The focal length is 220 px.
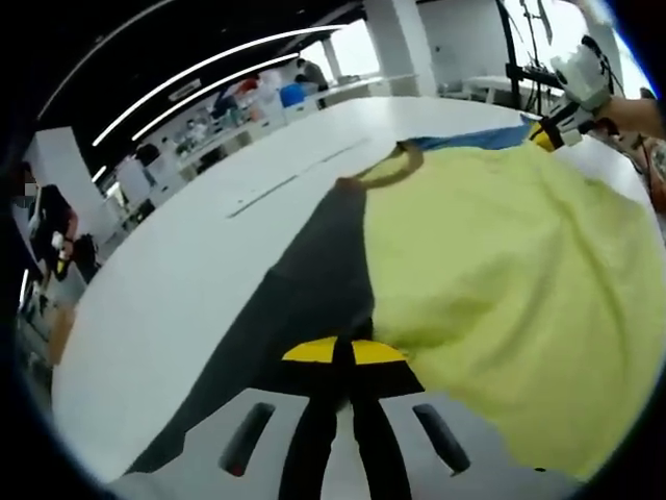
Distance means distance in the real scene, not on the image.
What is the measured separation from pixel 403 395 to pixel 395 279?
9.0 cm

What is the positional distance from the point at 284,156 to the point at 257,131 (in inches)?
71.48

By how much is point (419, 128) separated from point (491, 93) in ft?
6.07

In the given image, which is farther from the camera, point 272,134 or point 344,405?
point 272,134

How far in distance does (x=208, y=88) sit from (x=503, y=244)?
6.75 meters

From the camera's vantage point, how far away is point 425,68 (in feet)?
9.01

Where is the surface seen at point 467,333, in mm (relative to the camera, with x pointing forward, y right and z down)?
(100, 69, 49)

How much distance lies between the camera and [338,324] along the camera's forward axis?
0.437 feet

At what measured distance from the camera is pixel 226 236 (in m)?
0.27

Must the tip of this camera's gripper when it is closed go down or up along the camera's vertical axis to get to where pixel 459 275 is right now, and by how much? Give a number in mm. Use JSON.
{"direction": "up", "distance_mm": 31}

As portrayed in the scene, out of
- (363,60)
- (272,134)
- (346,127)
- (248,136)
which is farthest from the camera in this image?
(363,60)

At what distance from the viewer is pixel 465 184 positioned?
0.20 m

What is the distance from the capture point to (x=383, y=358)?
9.0 centimetres

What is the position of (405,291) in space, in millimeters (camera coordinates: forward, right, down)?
(135, 40, 29)

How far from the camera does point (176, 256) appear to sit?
0.28m

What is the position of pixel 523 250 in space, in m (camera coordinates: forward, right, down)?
(0.123, 0.135, 0.004)

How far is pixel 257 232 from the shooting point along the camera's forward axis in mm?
252

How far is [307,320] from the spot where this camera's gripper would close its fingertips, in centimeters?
2.8

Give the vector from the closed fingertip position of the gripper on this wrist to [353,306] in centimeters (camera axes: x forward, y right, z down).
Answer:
(1.6, 1.0, -1.1)

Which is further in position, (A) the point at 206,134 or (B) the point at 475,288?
(A) the point at 206,134

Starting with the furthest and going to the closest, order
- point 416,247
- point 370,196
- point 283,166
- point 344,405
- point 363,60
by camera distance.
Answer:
1. point 363,60
2. point 283,166
3. point 370,196
4. point 416,247
5. point 344,405

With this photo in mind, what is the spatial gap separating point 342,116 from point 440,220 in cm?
62.1

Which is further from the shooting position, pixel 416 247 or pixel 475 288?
pixel 416 247

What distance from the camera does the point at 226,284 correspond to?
20.0 centimetres

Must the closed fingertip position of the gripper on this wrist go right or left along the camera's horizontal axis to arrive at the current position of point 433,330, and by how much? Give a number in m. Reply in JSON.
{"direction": "right", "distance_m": 0.053}

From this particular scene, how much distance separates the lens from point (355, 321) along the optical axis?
131 millimetres

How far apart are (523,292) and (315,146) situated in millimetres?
451
